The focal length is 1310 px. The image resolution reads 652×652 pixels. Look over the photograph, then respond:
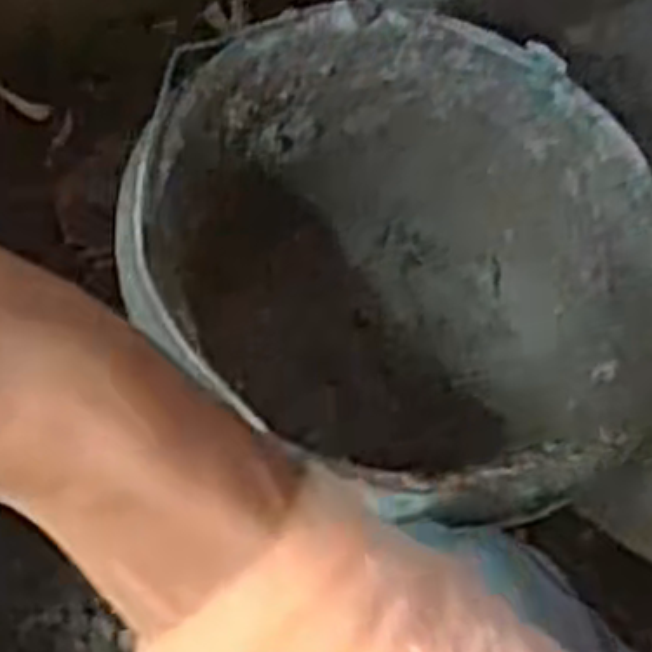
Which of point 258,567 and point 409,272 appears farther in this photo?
point 409,272

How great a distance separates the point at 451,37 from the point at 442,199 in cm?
11.3

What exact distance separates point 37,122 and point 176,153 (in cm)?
30.7

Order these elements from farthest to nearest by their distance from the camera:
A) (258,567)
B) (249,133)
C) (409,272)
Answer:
1. (409,272)
2. (249,133)
3. (258,567)

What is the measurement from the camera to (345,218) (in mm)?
802

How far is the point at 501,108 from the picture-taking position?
71.4 centimetres

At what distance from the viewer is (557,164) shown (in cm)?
70.5

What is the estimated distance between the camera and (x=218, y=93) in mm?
647

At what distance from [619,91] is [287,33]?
1.031 ft

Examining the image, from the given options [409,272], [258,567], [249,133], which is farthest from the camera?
[409,272]

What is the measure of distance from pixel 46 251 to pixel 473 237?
321 millimetres

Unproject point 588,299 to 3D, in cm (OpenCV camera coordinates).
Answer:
(14.0, -1.4, 69.2)

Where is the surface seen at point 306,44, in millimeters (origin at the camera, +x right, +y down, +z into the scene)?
(-10, -144, 667)

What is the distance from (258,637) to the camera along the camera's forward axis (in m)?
0.285

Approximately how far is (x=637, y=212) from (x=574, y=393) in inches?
3.89

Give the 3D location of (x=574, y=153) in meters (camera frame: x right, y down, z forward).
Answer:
(0.133, -0.092, 0.693)

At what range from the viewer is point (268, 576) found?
10.96 inches

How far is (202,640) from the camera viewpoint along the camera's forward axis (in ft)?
0.965

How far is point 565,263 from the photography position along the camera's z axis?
713 millimetres

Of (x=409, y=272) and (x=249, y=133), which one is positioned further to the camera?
(x=409, y=272)

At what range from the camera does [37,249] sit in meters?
0.921

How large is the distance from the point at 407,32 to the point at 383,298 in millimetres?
190
